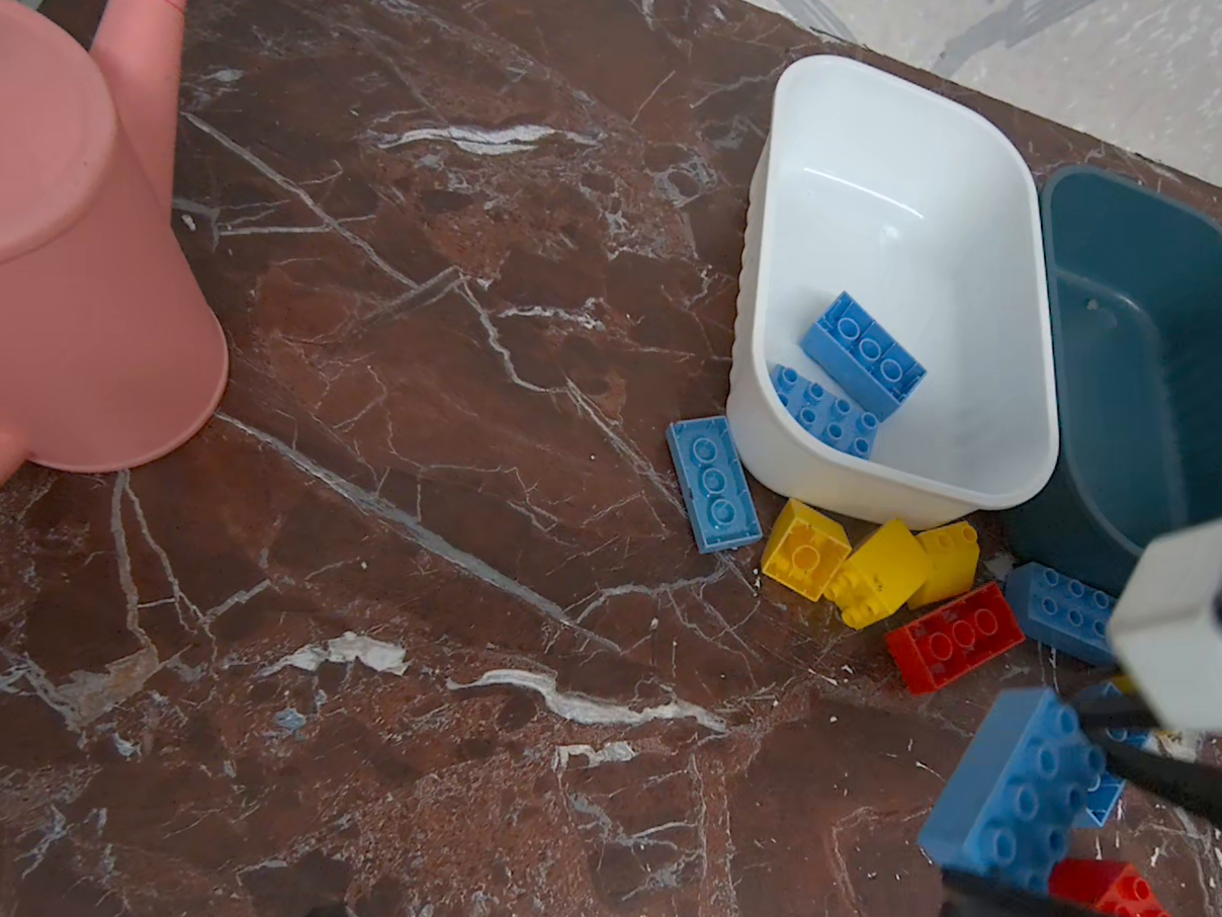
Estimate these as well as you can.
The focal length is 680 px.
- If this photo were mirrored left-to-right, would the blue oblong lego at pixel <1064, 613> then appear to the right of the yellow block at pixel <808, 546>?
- No
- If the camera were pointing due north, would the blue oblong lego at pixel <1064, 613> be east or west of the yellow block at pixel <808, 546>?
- East
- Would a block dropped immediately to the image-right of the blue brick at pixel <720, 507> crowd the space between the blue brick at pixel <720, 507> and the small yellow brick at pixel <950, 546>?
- Yes
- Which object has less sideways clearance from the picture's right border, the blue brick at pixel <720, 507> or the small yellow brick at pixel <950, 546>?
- The small yellow brick
